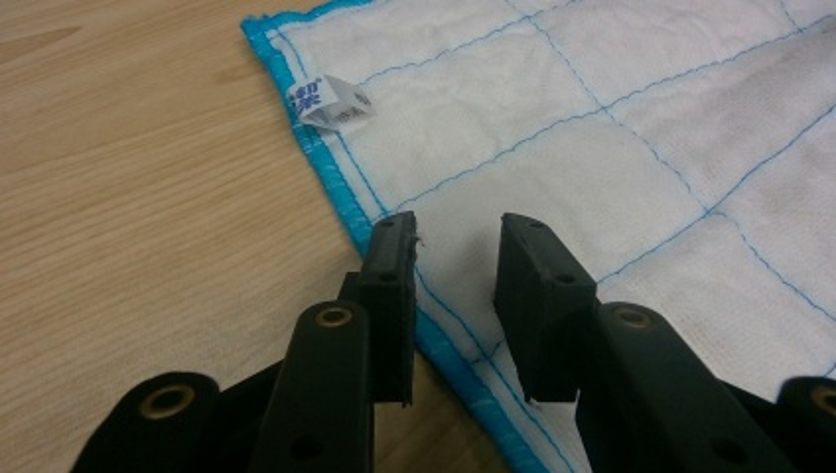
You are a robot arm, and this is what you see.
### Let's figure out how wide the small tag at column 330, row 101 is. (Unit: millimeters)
22mm

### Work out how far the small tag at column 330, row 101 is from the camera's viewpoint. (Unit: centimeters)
13.2cm

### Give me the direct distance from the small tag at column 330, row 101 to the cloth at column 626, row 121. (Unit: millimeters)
96mm

